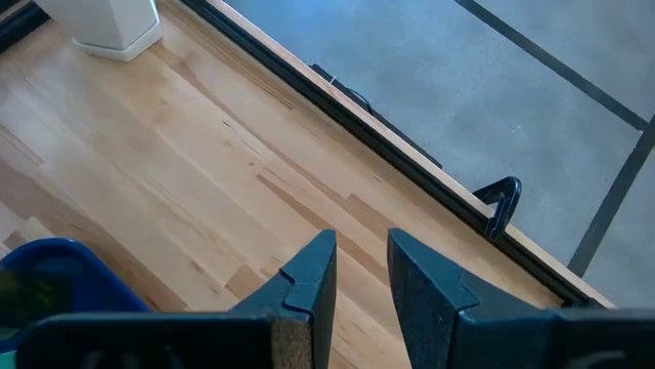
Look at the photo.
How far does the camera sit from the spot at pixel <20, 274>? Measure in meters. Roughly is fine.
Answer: 0.4
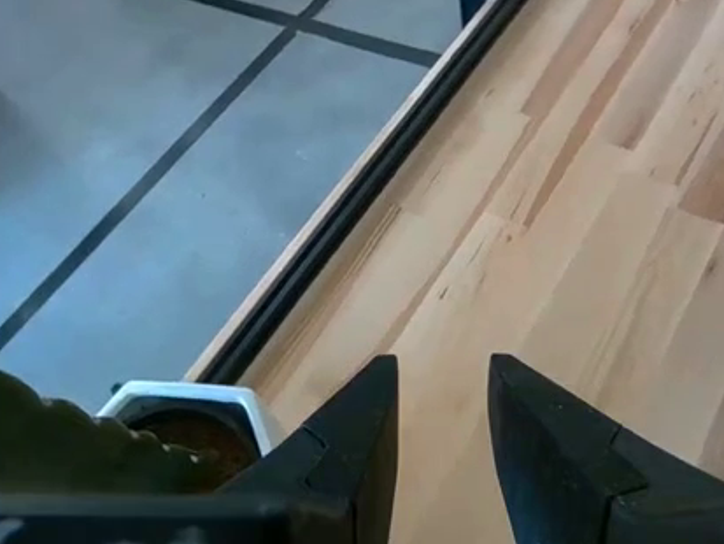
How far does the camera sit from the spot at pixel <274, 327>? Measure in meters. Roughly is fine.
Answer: 0.5
